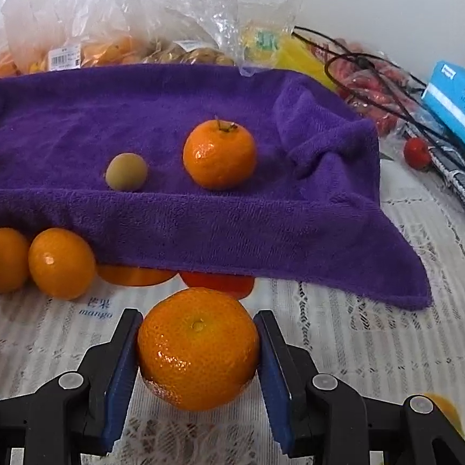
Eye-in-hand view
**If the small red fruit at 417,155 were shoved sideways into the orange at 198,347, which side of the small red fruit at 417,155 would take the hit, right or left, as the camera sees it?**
left

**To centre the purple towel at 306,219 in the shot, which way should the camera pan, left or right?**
right

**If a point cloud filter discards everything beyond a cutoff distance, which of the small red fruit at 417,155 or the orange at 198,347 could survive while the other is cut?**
the orange

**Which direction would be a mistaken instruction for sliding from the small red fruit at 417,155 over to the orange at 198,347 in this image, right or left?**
right

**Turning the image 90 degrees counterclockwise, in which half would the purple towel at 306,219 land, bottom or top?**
top

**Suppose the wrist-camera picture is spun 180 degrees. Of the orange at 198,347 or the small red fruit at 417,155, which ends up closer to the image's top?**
the orange

